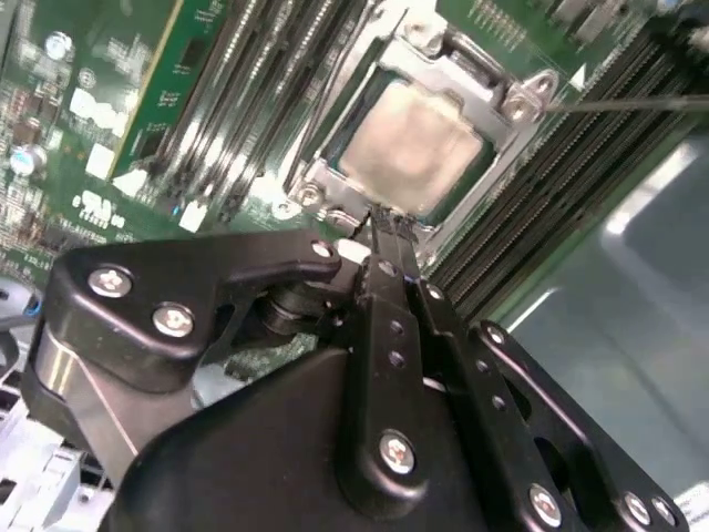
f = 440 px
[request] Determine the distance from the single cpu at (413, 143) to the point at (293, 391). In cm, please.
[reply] 11.5 centimetres
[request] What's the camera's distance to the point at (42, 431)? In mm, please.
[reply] 214 millimetres
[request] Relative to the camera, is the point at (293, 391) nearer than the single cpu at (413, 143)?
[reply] yes
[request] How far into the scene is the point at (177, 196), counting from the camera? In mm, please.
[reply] 161 millimetres
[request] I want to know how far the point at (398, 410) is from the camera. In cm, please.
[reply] 7.0 centimetres
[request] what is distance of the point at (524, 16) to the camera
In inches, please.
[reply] 5.8 inches
